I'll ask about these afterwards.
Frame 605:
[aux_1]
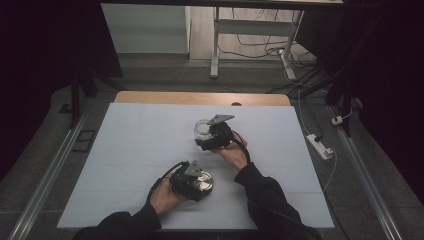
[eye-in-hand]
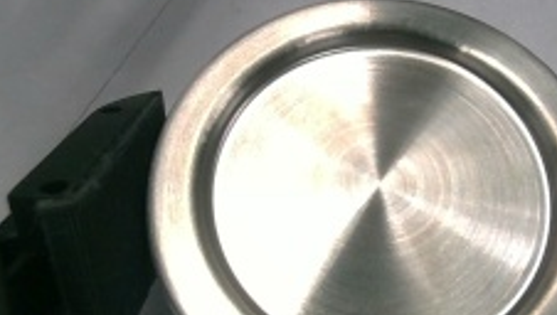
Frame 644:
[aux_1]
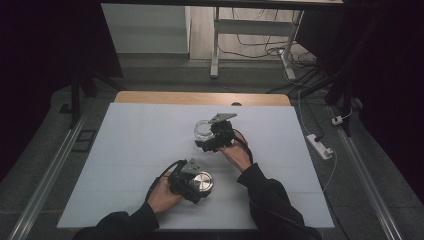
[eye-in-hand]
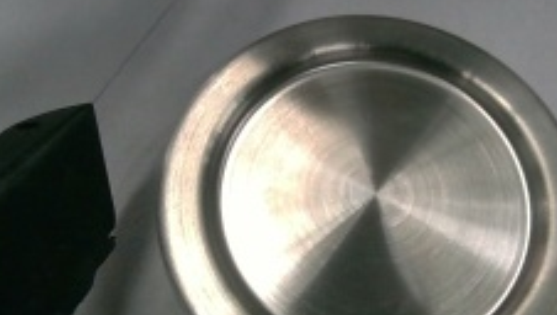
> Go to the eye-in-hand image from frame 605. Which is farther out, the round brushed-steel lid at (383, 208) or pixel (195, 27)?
Looks like pixel (195, 27).
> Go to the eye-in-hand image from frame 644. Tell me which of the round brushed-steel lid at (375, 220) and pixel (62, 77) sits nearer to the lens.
That would be the round brushed-steel lid at (375, 220).
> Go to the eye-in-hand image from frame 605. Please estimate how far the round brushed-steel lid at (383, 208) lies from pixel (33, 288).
4.8 cm
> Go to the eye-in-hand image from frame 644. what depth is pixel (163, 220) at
Pixel (163, 220) sits about 8.7 cm away.
